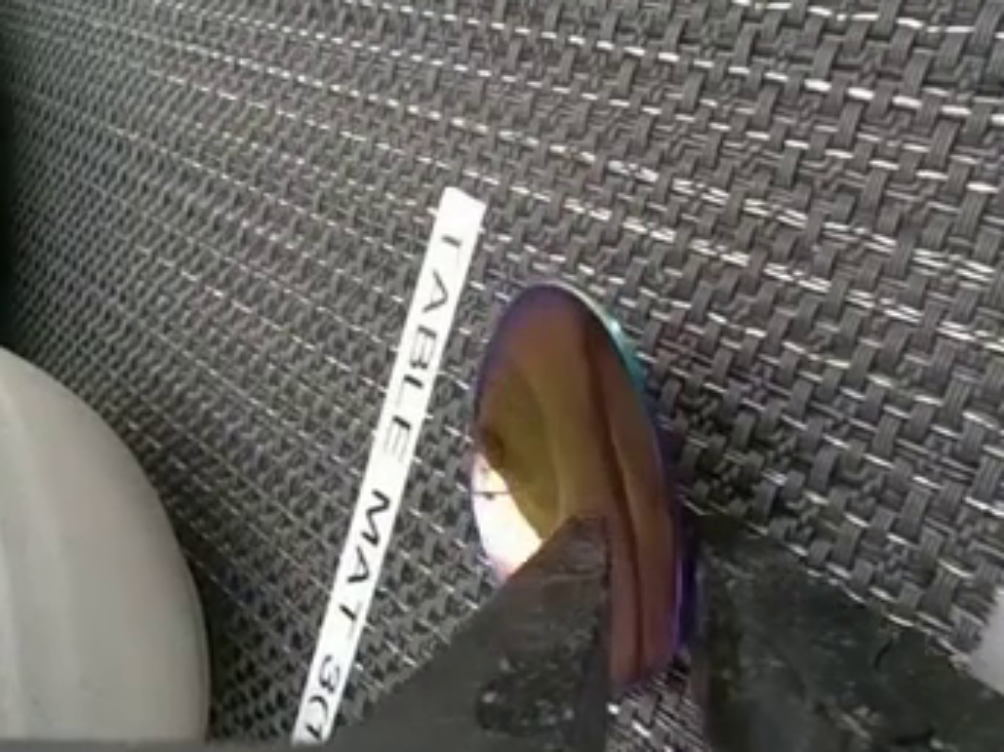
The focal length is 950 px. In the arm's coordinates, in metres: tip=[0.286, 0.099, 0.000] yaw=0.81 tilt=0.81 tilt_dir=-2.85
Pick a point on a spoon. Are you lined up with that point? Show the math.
Spoon: at (581, 460)
Where the gripper would land if lowered vertically: (700, 541)
Error right in the picture ~ -0.005 m
Error up in the picture ~ 0.010 m
Picture right, in the arm's axes = (cos(yaw), sin(yaw)) = (cos(0.81), sin(0.81)) = (0.689, 0.724)
Picture up, in the arm's axes = (-sin(yaw), cos(yaw)) = (-0.724, 0.689)
Move = error right * picture right + error up * picture up = -0.005 * (0.689, 0.724) + 0.010 * (-0.724, 0.689) = (-0.011, 0.003) m
New position = tip + move = (0.286, 0.099) + (-0.011, 0.003) = (0.275, 0.102) m
Length of the move = sqrt((-0.011)**2 + 0.003**2) = 0.011 m
Lined up (within 0.02 m)? 0.011 < 0.02, so yes
